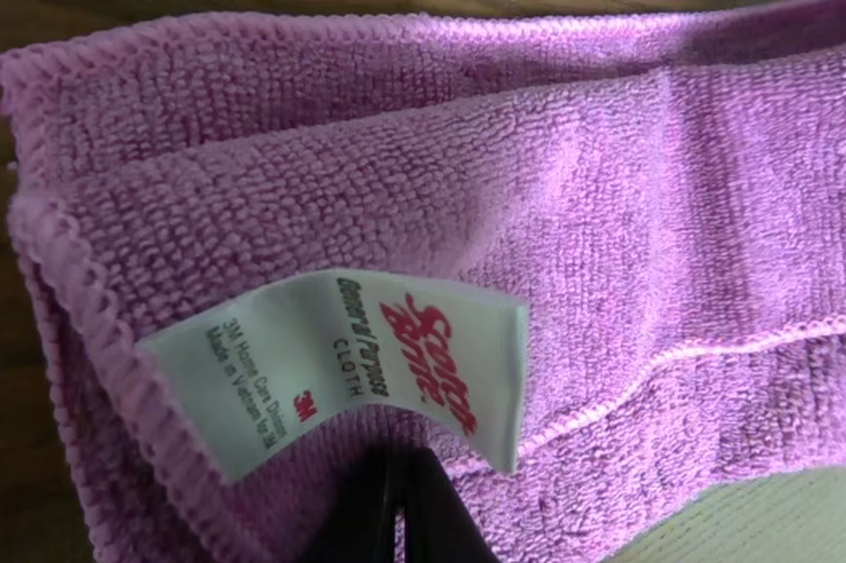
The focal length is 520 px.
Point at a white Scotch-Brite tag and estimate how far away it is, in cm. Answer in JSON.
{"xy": [339, 339], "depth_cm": 7.7}
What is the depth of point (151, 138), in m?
0.07
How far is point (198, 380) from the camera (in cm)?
6.9
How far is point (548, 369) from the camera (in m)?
0.11
